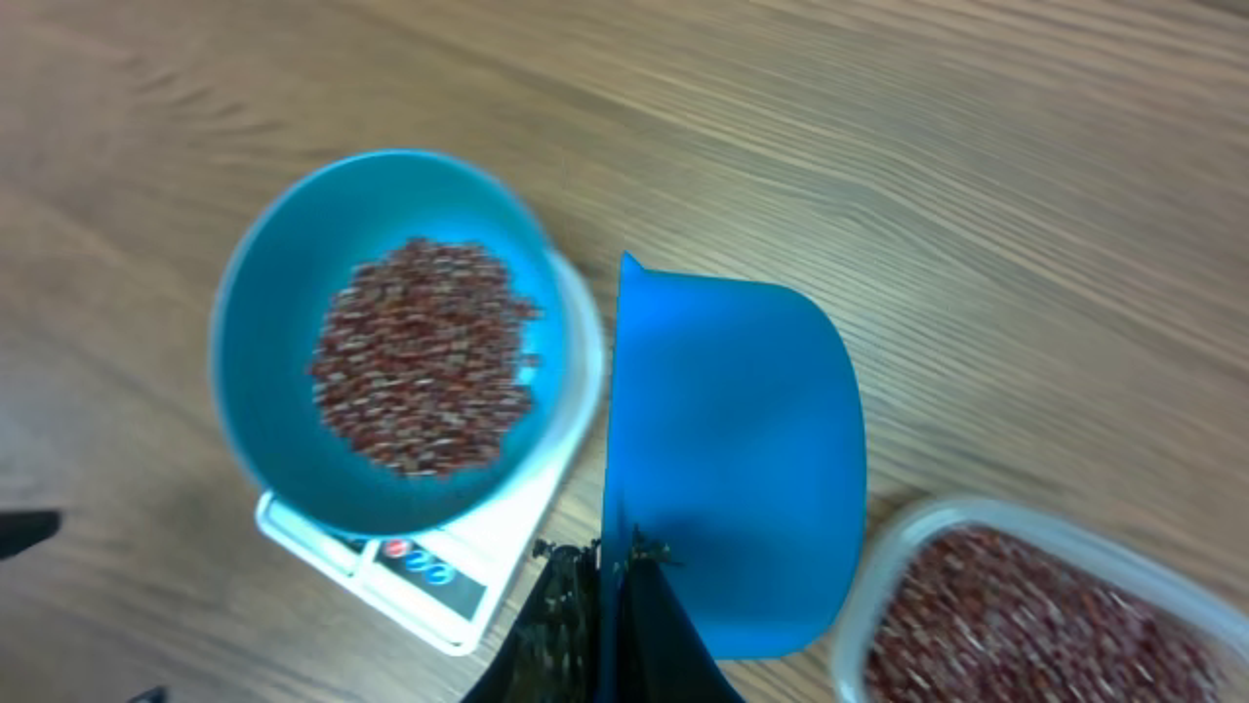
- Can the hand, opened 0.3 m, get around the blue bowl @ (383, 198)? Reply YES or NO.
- YES
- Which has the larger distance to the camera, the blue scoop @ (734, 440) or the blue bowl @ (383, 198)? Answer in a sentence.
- That would be the blue bowl.
